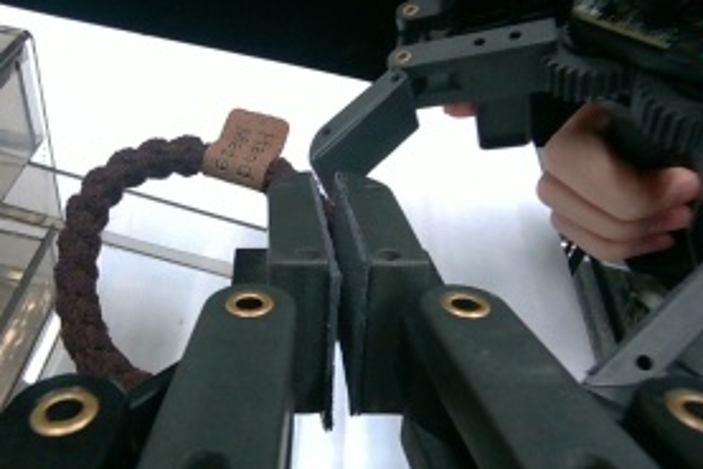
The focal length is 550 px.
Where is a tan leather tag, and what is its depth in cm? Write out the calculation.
Location: (249, 145)
Opposite edges: (218, 138), (274, 157)
Size in the image = sqrt((274 - 218)**2 + (157 - 138)**2) = 59 px
True size ~ 1.5 cm
Depth = focal length * true size / size in the image = 550 * 1.5 / 59 = 14.0 cm
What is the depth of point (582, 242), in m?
0.202
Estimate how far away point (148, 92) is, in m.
0.309
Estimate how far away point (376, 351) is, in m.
0.083
